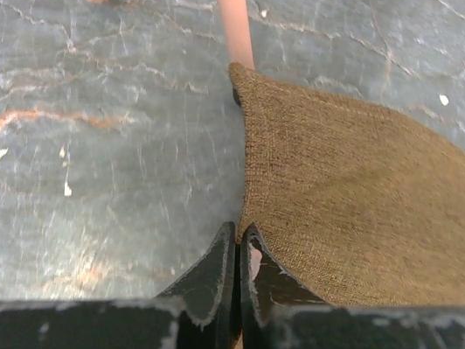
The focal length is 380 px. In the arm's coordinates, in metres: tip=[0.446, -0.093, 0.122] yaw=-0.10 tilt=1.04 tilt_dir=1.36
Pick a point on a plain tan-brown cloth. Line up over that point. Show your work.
Plain tan-brown cloth: pixel (399, 225)
Where the gripper would land: (210, 236)
Error right in the image ≈ 0.132 m
Error up in the image ≈ 0.006 m
Image right, in the arm's axes = (cos(yaw), sin(yaw)) = (cos(-0.10), sin(-0.10)) = (0.995, -0.100)
Image up, in the arm's axes = (-sin(yaw), cos(yaw)) = (0.100, 0.995)
Move = error right × image right + error up × image up = 0.132 × (0.995, -0.100) + 0.006 × (0.100, 0.995) = (0.132, -0.007) m
New position = tip + move = (0.446, -0.093) + (0.132, -0.007) = (0.578, -0.100) m
Distance to move = √(0.132² + (-0.007)²) = 0.132 m
Already lined up (within 0.02 m)? 0.132 ≥ 0.02, so no
